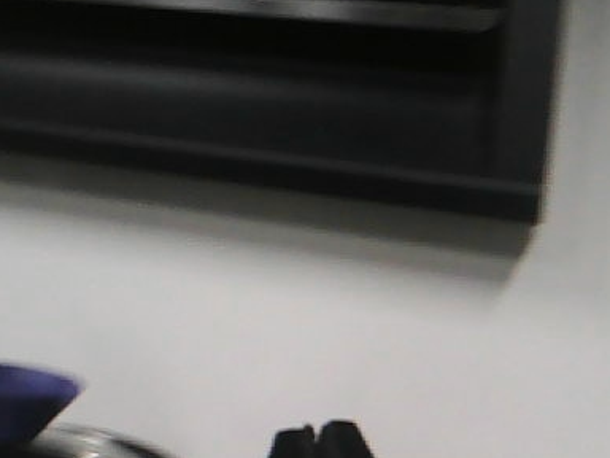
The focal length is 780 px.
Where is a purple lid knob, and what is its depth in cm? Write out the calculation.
Position in the image: (13, 399)
Endpoints: (6, 440), (14, 366)
Size in pixels = sqrt((14 - 6)^2 + (440 - 366)^2) = 74 px
Actual size: about 3.7 cm
Depth = focal length * actual size / size in pixels = 780 * 3.7 / 74 = 39.0 cm
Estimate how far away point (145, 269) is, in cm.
65.7
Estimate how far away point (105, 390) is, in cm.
67.3
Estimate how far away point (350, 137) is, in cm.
56.1
